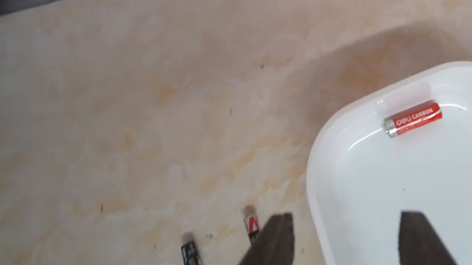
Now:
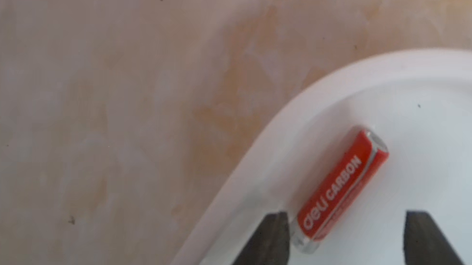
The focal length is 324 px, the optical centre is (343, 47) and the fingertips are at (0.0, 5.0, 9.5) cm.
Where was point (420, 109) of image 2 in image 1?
[459, 111]
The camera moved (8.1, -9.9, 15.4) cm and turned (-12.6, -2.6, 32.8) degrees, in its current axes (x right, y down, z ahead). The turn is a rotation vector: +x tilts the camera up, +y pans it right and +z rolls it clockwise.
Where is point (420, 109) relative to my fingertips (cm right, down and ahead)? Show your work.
Match in image 1: (459, 111)
Lens distortion: small
With the camera's turn undone = (459, 111) rotated by (12.6, 2.6, -32.8) degrees = (472, -35)
Disparity in y = -35 − 109 = -144 px
Pixels from centre = -35 − 47 = -82 px
Depth = (focal length × move down − pixels from centre × move ahead) ÷ disparity = (324 × (-9.9) − (-82) × 15.4) ÷ (-144) = (-3207.6 − (-1262.8)) ÷ (-144) = -1944.8 ÷ (-144) = 13.5 cm
Right of the camera ≈ 3.2 cm
Down from the camera ≈ 2.4 cm
Offset = (right, down, depth) − fingertips = (3.2, 2.4, 13.5) − (0.0, 5.0, 9.5) = (3.2, -2.6, 4.0) cm
Is that point where the fingertips would close? no
